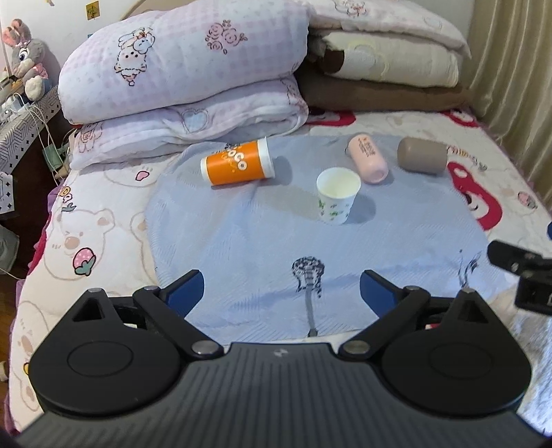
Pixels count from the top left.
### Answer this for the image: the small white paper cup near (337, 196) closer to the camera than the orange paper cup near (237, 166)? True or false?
true

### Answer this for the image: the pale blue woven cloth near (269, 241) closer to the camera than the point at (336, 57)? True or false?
true

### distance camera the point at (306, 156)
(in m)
0.559 m

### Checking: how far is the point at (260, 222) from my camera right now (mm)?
447 mm

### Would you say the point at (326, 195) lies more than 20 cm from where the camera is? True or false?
true

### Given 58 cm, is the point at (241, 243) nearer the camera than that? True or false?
true

